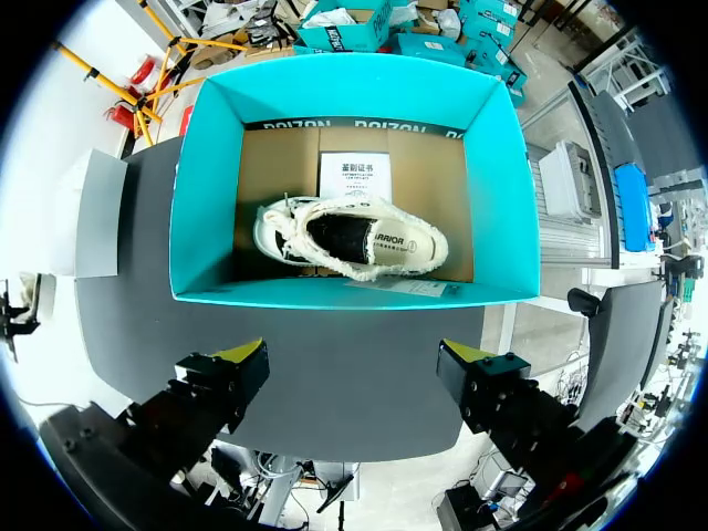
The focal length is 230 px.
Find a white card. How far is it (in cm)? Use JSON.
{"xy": [347, 174], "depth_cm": 34.5}
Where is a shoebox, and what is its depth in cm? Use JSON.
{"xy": [460, 176], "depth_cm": 34.0}
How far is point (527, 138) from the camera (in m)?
1.007
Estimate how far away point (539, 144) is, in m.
1.002
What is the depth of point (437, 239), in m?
0.293
